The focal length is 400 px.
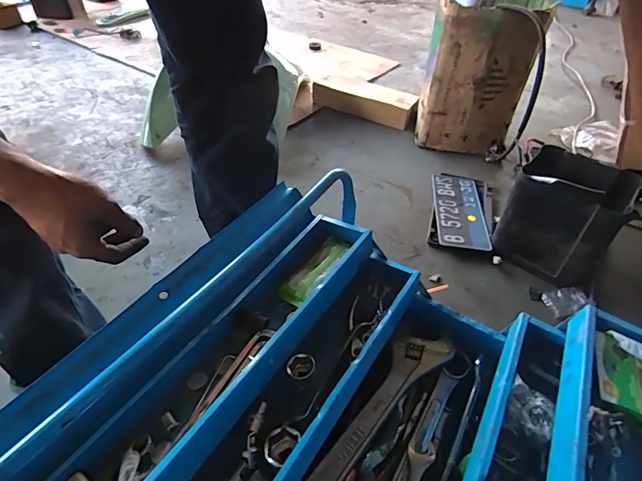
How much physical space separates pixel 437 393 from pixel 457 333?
9.6cm

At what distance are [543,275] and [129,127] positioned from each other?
3.924ft

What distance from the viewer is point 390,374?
58.6 cm

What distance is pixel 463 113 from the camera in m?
1.06

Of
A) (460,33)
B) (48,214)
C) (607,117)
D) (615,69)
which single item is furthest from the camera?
(615,69)

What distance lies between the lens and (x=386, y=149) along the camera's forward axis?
118.2 centimetres

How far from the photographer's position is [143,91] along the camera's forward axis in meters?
1.42

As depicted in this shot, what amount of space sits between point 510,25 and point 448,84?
0.19 meters

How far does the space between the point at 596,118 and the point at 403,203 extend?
89.2 centimetres

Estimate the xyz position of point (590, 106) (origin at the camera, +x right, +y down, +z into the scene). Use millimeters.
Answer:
(970, -481, 1368)

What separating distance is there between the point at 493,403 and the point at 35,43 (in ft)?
7.17

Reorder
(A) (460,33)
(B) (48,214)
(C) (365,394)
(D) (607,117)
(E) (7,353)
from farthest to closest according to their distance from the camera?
(D) (607,117) → (A) (460,33) → (C) (365,394) → (E) (7,353) → (B) (48,214)

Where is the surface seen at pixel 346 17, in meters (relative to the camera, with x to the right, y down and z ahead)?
(0.149, -1.268, 2.193)

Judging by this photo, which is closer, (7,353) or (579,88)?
(7,353)

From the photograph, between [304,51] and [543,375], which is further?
[304,51]

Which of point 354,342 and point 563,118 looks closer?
point 354,342

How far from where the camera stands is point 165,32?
17.72 inches

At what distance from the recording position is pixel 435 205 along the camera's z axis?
3.065ft

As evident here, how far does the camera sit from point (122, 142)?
1152 mm

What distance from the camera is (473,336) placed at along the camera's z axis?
0.60 m

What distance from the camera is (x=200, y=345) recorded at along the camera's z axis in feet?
1.69

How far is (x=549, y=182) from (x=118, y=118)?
1.23 m

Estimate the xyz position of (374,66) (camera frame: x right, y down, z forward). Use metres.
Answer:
(0.223, -0.723, 1.605)
